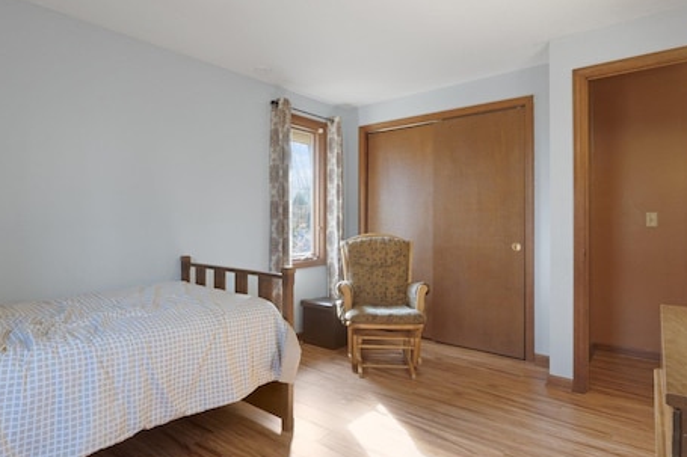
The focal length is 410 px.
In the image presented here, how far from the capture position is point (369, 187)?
14.7ft

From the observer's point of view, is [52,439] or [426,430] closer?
[52,439]

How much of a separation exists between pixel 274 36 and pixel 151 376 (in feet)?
7.22

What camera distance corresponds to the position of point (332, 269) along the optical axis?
13.5 ft

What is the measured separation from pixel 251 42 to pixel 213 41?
26 centimetres

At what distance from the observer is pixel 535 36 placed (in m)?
2.90

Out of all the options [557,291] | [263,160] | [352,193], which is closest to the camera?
[557,291]

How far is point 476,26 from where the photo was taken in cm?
268

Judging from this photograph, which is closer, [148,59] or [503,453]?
[503,453]

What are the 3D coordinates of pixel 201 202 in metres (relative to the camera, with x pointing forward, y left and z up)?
(3.06, 1.12, 0.20)

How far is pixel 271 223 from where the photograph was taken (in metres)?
3.58

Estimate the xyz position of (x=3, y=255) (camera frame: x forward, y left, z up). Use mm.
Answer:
(2045, 1888, -152)

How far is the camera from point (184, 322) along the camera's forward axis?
1.83 m

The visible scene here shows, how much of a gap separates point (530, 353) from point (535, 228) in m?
1.01

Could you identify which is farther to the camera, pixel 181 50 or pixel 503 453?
pixel 181 50

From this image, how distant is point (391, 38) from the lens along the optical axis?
9.14ft

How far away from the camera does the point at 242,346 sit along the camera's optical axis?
1998 millimetres

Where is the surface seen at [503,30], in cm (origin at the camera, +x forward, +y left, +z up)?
(278, -102, 130)

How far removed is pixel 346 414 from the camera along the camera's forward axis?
2.44 meters

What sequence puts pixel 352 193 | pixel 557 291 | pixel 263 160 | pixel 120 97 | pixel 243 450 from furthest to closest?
1. pixel 352 193
2. pixel 263 160
3. pixel 557 291
4. pixel 120 97
5. pixel 243 450

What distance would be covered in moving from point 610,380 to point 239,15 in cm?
354

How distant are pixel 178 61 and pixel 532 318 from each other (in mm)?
3428

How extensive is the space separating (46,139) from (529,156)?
349 cm
